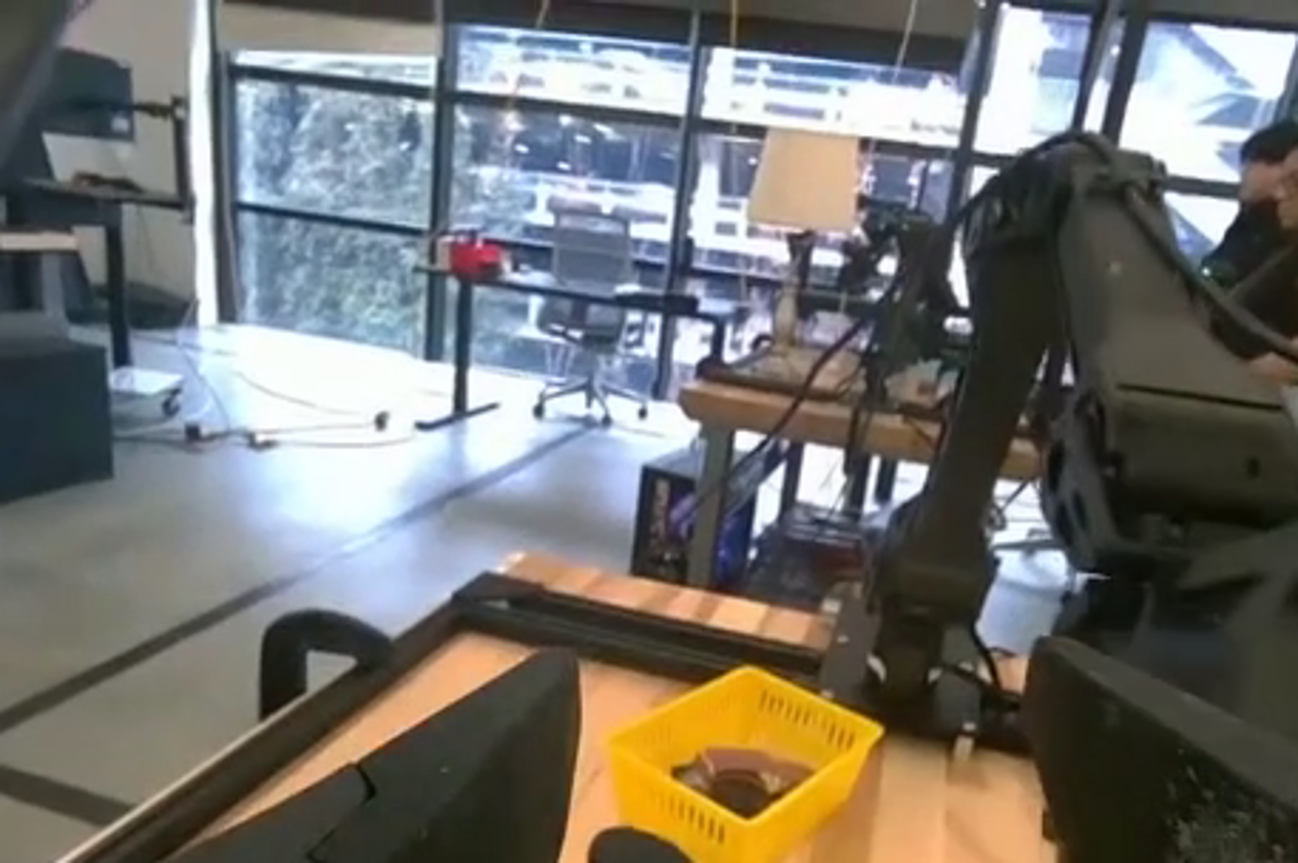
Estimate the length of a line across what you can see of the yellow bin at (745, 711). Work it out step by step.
Actual size ~ 12.0 cm
Opposite edges: (661, 710), (821, 822)
Size in pixels = sqrt((821 - 661)**2 + (822 - 710)**2) = 195 px
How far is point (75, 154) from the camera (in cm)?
375.7
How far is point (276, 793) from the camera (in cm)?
53.8
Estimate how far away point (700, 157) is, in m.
4.496
